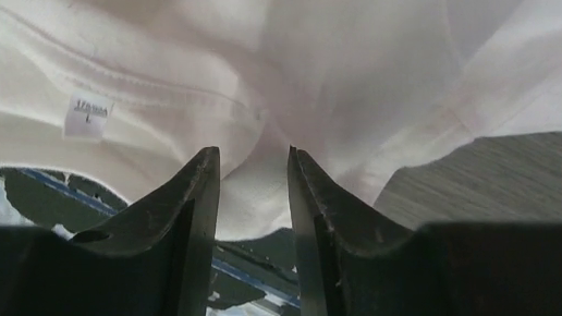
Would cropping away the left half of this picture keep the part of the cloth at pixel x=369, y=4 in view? yes
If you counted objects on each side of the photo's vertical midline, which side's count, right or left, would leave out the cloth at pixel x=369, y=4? left
